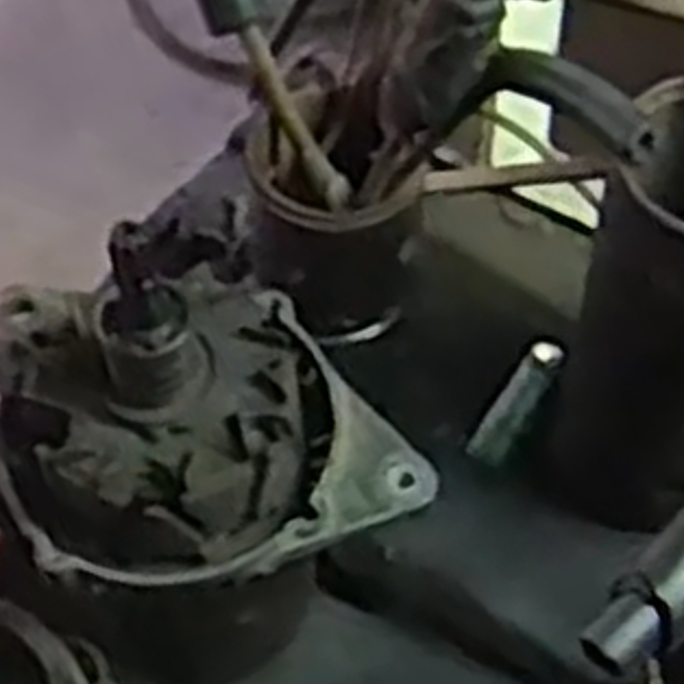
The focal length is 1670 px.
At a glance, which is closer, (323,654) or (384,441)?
(384,441)

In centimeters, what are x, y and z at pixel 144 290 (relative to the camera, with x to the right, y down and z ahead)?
(-7.0, -1.8, 59.3)

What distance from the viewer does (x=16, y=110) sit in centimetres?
211.8

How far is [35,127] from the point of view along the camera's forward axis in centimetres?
211.6

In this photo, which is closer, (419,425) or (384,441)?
(384,441)

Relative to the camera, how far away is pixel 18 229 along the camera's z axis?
2094 millimetres

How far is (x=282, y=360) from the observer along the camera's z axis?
25.48 inches

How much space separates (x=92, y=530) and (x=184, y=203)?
0.326 m

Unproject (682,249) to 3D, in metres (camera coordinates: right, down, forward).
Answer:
(0.136, -0.037, 0.661)

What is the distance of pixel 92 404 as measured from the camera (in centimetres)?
63.6

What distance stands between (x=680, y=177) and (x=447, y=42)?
0.143 metres

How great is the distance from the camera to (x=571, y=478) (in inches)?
33.37

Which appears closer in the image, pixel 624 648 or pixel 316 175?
pixel 624 648

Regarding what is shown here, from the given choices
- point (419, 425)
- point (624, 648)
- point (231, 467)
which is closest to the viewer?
point (624, 648)

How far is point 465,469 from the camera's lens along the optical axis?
0.865 m

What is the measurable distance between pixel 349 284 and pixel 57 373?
0.720ft

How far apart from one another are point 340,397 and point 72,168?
1488mm

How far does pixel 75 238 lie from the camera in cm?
209.9

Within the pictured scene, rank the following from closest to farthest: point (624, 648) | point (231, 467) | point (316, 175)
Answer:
point (624, 648) < point (231, 467) < point (316, 175)

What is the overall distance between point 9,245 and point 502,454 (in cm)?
133.6

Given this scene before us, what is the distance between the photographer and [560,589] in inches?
32.17

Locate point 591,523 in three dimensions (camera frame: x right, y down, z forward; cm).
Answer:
(12.7, 9.2, 84.2)

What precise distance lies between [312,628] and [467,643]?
0.081 meters
